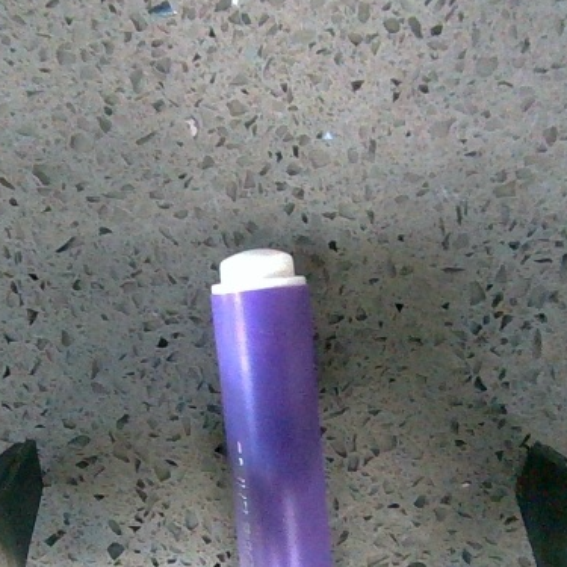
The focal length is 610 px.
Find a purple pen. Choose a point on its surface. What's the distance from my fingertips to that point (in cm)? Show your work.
Where the fingertips would meet: at (273, 468), depth ≈ 10.2 cm
Purple pen: at (262, 309), depth ≈ 9.0 cm
Forward = object depth - fingertip depth = 9.0 - 10.2 = -1.2 cm
Right of the fingertips ≈ -0.3 cm
Down from the fingertips ≈ -2.6 cm
Straight-line distance = √(forward² + right² + down²) = √((-1.2)² + (-0.3)² + (-2.6)²) = 2.9 cm
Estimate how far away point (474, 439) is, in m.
0.102
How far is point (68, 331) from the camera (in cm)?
10.3
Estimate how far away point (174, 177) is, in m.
0.101
